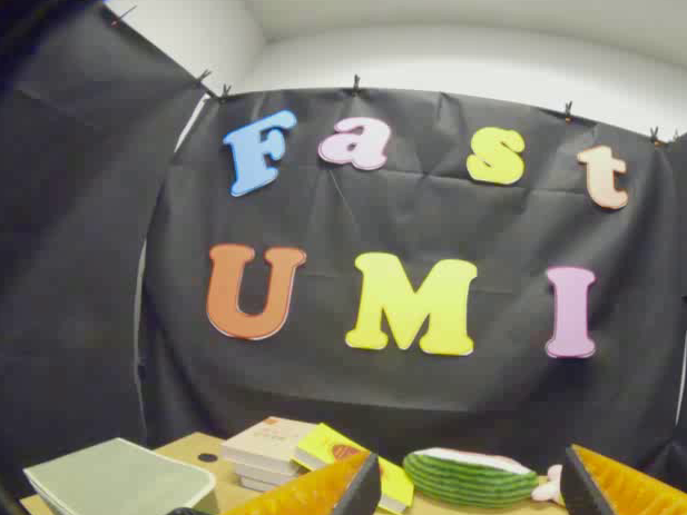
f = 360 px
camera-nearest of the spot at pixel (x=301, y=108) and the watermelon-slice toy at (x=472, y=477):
The watermelon-slice toy at (x=472, y=477)
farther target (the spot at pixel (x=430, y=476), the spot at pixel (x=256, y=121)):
The spot at pixel (x=256, y=121)
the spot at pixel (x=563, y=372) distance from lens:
831 mm
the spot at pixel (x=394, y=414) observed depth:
903 mm
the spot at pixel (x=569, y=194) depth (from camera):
961 mm
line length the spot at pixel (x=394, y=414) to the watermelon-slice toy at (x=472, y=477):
377 mm
